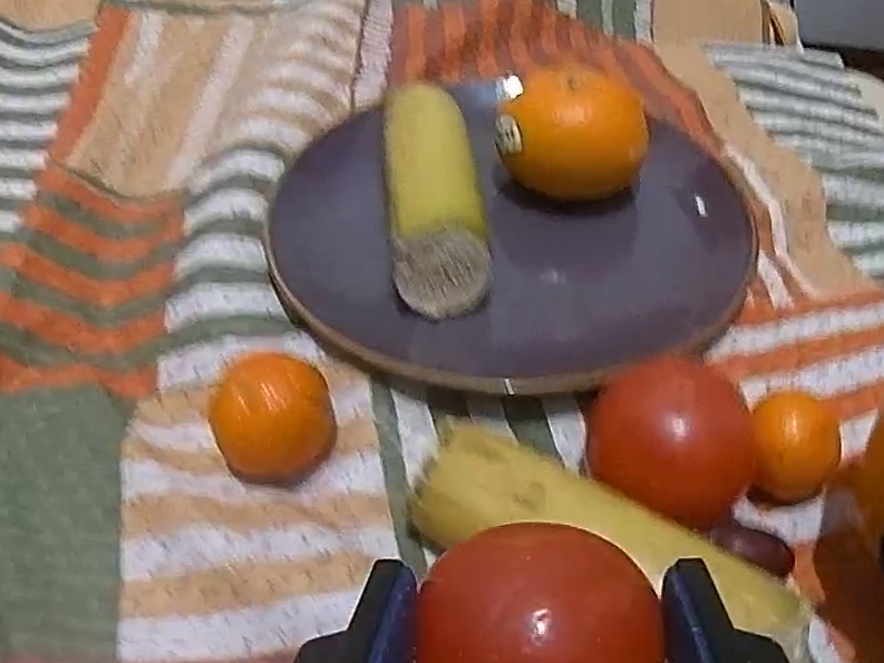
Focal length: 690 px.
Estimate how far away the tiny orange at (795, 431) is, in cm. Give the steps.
Real span ~ 3.5 cm
Edges: (794, 504), (796, 390)
Span in the image = sqrt((796 - 794)**2 + (504 - 390)**2) = 114 px
Depth = focal length * real span / span in the image = 690 * 3.5 / 114 = 21.2 cm
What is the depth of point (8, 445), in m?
0.172
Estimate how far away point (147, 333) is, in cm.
21.9
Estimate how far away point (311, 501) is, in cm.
18.6
